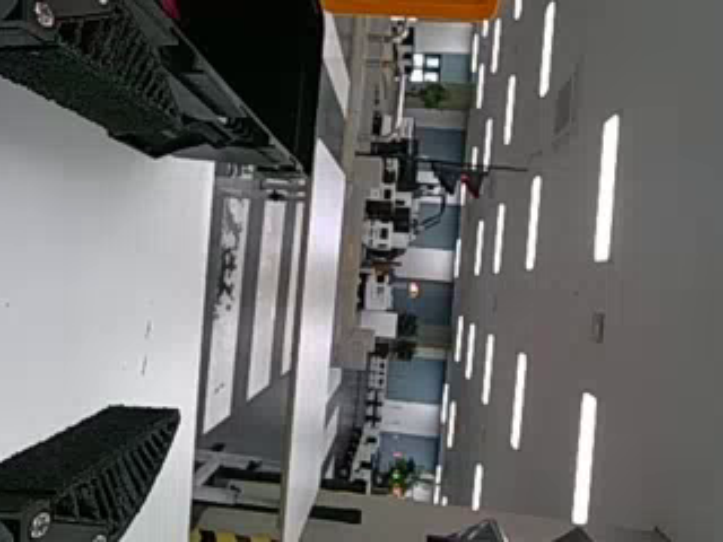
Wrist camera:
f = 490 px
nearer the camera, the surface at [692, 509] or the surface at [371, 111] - The surface at [692, 509]
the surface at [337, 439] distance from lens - 32.6 feet
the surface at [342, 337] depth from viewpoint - 23.9 feet
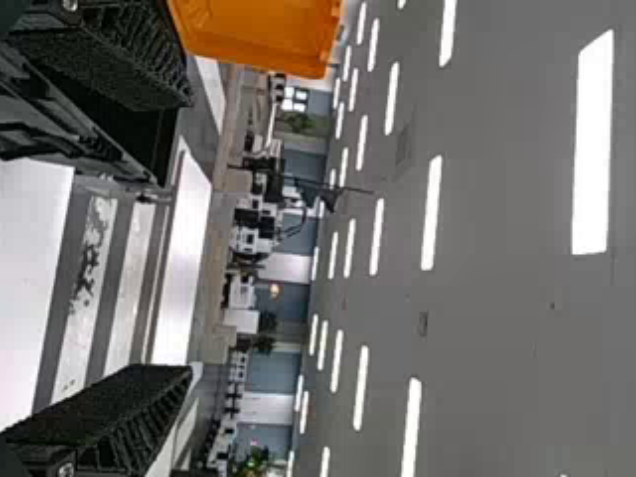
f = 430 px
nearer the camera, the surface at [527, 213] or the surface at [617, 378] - The surface at [617, 378]
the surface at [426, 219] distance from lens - 15.7 feet
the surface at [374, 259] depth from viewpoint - 22.9 feet
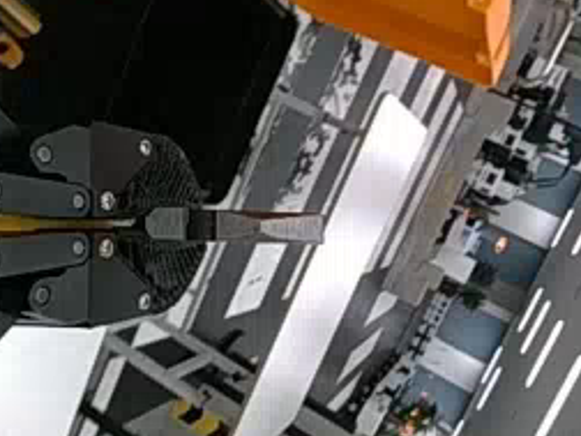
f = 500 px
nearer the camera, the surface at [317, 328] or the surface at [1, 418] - The surface at [1, 418]
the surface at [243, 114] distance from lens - 1.5 feet
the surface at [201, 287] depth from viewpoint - 6.5 feet
